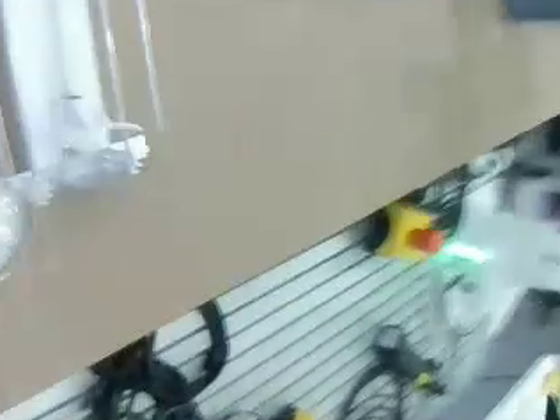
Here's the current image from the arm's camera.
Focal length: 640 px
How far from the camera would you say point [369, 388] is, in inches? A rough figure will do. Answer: About 40in
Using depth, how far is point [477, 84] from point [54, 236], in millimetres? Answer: About 611mm
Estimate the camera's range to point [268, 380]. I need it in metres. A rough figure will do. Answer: About 0.84m
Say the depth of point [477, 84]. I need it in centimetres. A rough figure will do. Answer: About 84cm
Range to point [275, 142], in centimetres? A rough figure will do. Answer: About 60cm
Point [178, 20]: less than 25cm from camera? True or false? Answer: False
